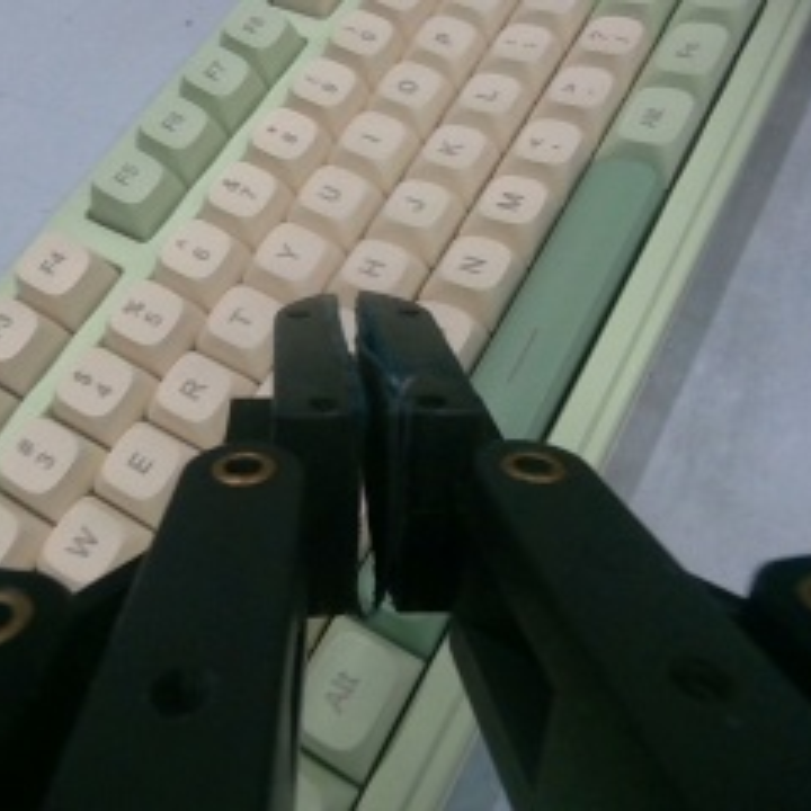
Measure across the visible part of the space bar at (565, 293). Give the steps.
Actual size ~ 1.7 cm
Opposite edges: (528, 274), (603, 313)
Apparent size = sqrt((603 - 528)**2 + (313 - 274)**2) = 85 px
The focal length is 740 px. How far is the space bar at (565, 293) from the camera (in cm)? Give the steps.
Distance = focal length * actual size / apparent size = 740 * 1.7 / 85 = 14.8 cm
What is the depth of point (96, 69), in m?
0.260
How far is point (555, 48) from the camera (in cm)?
18.2
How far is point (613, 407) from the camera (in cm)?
14.6
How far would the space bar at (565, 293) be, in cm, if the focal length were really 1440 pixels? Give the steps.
Distance = focal length * actual size / apparent size = 1440 * 1.7 / 85 = 28.8 cm
